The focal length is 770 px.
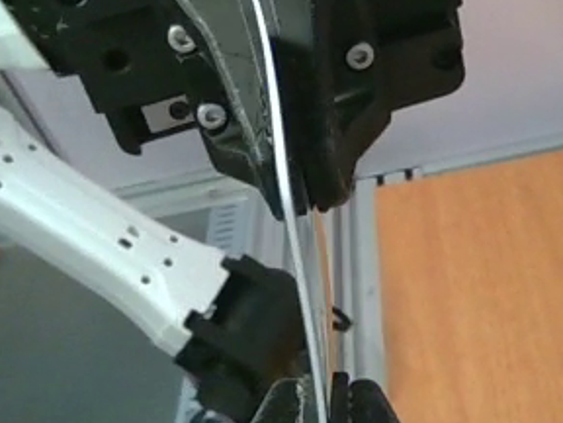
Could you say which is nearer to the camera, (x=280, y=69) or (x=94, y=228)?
(x=280, y=69)

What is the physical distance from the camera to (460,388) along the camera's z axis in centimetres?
57.6

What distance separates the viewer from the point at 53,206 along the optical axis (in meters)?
0.48

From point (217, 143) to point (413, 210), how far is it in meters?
0.55

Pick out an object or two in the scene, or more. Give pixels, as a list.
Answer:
- card (309,329)

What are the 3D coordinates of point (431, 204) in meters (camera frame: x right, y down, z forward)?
(0.140, -0.007, 0.716)

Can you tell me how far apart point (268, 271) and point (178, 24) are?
361 mm

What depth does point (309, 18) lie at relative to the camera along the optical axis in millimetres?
138

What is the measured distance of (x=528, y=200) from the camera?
68.2 centimetres

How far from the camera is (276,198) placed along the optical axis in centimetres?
13.1

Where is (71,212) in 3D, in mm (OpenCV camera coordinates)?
(-130, 0, 486)

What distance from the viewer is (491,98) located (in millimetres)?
748

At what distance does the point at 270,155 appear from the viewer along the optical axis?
0.418 feet

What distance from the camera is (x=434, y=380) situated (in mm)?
588

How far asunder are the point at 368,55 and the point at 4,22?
215 millimetres

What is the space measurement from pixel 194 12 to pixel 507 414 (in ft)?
1.56

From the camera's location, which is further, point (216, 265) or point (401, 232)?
point (401, 232)

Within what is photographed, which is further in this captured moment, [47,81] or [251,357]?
[47,81]
